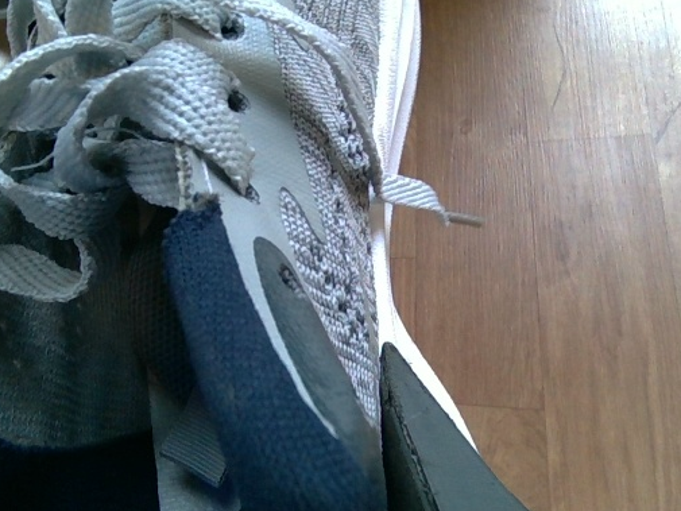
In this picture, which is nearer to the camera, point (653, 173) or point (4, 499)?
point (4, 499)

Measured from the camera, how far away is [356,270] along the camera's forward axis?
0.294 ft

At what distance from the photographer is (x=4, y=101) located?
7.9 centimetres

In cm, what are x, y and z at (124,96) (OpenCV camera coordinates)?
(-3.0, -2.2, 7.3)

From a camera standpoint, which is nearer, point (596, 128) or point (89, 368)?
point (89, 368)

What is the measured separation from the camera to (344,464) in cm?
6.2

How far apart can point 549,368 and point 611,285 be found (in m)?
0.092

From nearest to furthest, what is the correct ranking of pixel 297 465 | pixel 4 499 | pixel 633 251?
pixel 297 465 < pixel 4 499 < pixel 633 251

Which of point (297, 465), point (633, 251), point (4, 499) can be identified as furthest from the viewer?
point (633, 251)

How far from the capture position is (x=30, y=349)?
88 mm

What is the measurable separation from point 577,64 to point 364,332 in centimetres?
55.5

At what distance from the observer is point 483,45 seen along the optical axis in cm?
57.4

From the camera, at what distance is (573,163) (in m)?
0.517

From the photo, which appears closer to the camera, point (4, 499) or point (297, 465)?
point (297, 465)

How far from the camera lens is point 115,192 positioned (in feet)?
0.261

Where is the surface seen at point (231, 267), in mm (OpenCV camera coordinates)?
(-13, 1, 66)

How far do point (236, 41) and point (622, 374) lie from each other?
466 millimetres

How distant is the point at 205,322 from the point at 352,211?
0.041m

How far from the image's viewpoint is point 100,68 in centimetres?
8.3

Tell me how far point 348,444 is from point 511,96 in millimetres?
550

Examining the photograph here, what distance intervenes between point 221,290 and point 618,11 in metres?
0.624

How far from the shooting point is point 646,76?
0.524m

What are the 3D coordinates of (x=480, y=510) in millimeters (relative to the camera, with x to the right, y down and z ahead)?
(16, 30, 64)
